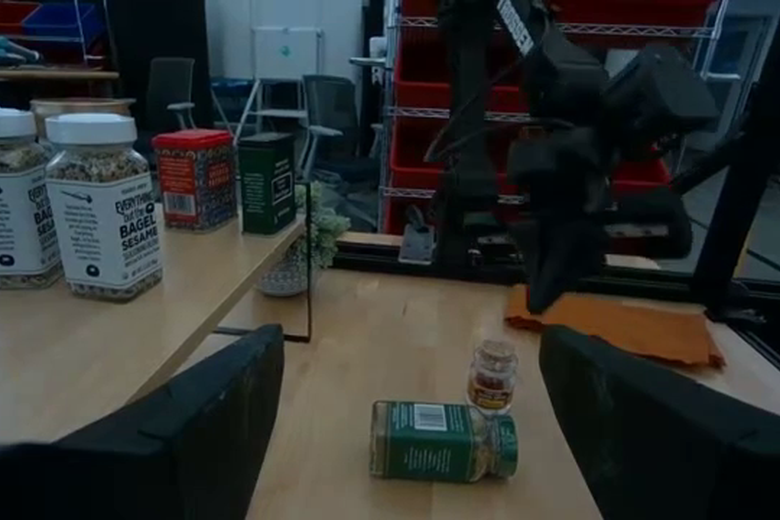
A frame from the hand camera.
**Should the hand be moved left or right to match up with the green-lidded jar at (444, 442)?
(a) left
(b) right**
(b) right

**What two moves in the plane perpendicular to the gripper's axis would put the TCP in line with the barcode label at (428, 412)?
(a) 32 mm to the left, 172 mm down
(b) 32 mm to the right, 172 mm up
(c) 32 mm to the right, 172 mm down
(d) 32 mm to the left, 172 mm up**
(c) 32 mm to the right, 172 mm down

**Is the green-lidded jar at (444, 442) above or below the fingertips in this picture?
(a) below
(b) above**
(a) below

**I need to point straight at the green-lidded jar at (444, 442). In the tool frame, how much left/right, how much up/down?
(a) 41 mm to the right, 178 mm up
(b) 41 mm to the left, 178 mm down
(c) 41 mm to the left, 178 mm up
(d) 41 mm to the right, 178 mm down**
(d) 41 mm to the right, 178 mm down

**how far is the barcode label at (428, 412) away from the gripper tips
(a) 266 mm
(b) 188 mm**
(a) 266 mm

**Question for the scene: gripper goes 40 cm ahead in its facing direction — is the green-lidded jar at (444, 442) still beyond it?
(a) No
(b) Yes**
(a) No

